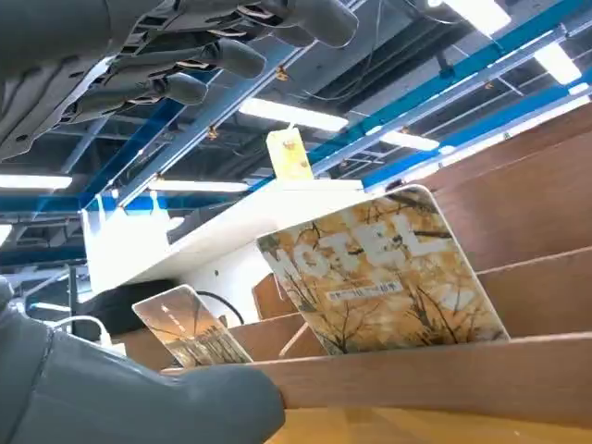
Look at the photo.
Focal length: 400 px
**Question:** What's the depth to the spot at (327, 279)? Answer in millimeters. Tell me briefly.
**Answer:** Close to 110 mm.

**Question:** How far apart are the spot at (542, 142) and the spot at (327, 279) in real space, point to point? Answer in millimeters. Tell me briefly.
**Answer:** About 160 mm, straight-line.

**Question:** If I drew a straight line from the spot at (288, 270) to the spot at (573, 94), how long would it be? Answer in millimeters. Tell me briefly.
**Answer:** That's roughly 4178 mm.

